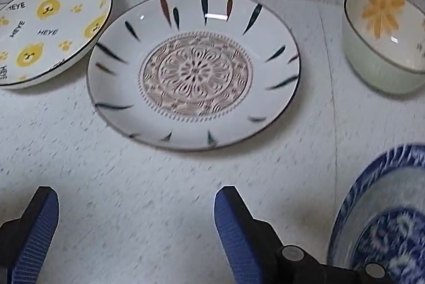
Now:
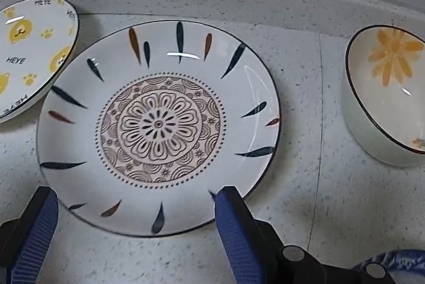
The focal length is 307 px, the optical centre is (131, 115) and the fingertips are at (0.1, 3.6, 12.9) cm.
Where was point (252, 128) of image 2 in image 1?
[276, 68]
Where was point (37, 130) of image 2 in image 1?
[84, 81]
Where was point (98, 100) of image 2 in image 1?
[137, 56]
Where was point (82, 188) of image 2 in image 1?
[135, 124]
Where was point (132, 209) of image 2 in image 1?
[184, 136]
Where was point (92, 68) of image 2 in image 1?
[129, 30]
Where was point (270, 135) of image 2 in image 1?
[293, 68]
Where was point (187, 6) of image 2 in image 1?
out of view
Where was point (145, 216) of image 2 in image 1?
[197, 140]
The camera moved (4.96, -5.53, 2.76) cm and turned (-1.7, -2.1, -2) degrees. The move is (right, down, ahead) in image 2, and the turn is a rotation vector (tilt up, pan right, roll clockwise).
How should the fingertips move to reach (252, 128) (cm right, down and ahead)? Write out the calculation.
Match in image 1: (276, 68)
Lens distortion: too large to triangulate
Depth ≈ 22.1 cm
Right of the camera ≈ 9.2 cm
Down from the camera ≈ 1.0 cm
From the fingertips = (right, down, depth) - fingertips = (9.2, 1.0, 22.1) - (0.1, 3.6, 12.9) = (9.1, -2.6, 9.2) cm
Is that point where the fingertips would close? no
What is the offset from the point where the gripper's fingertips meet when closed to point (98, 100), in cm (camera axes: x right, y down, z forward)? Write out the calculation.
Match in image 1: (137, 56)
Lens distortion: small
Corrected for the turn = (137, 56) rotated by (1.7, 2.1, 2) degrees = (151, 47)
Disparity in x = 151 - 98 = 53 px
Pixels from centre = 151 - 131 = 20 px
Depth = (focal length * move right - pixels from centre * move ahead) / disparity = (307 * 4.96 - 20 * 2.76) / 53 = (1522.72 - 55.2) / 53 = 1467.52 / 53 = 27.7 cm
Right of the camera = (x - centre x) * depth / focal length = (98 - 131) * 27.7 / 307 = -3.0 cm
Down from the camera = (y - centre y) * depth / focal length = (100 - 115) * 27.7 / 307 = -1.4 cm
From the fingertips = (right, down, depth) - fingertips = (-3.0, -1.4, 27.7) - (0.1, 3.6, 12.9) = (-3.1, -5.0, 14.8) cm
Is that point where the fingertips would close? no
